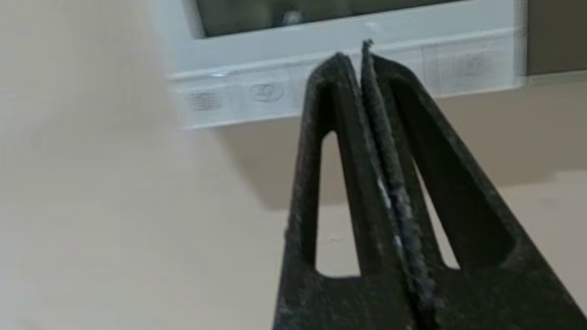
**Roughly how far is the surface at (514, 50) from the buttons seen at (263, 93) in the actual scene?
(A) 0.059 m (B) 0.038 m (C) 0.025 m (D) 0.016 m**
A

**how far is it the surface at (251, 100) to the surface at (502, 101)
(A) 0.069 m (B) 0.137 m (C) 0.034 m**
A

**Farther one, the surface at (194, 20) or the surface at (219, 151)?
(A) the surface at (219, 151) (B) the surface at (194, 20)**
A

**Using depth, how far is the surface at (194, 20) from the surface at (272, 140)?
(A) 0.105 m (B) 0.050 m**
B

